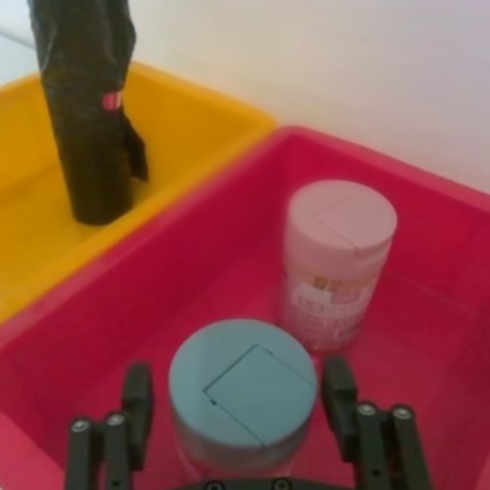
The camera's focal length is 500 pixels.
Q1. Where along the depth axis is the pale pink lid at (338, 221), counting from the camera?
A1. Along the camera's viewing axis, the pale pink lid at (338, 221) is 217 mm out.

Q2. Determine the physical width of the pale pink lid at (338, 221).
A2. Side to side, the width of the pale pink lid at (338, 221) is about 45 mm.

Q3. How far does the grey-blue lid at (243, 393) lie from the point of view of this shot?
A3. The estimated depth of the grey-blue lid at (243, 393) from the camera is 155 mm.

